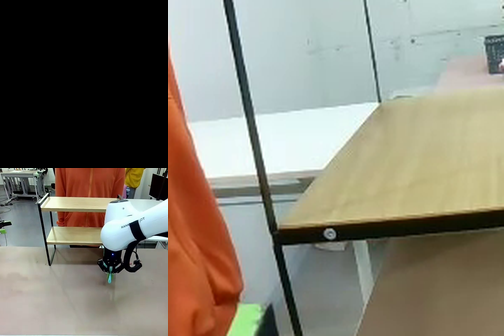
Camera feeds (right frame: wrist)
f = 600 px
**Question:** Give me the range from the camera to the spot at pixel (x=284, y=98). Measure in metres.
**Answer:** 3.162 metres.

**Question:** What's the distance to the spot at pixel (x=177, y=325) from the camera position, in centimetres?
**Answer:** 60.8 centimetres.

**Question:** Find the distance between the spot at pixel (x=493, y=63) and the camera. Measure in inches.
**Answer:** 87.3 inches.

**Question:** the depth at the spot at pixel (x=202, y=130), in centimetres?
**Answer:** 159.7 centimetres.

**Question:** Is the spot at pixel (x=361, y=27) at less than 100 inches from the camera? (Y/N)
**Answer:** N.

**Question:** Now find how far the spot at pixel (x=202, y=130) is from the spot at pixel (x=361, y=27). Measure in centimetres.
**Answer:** 221.4 centimetres.

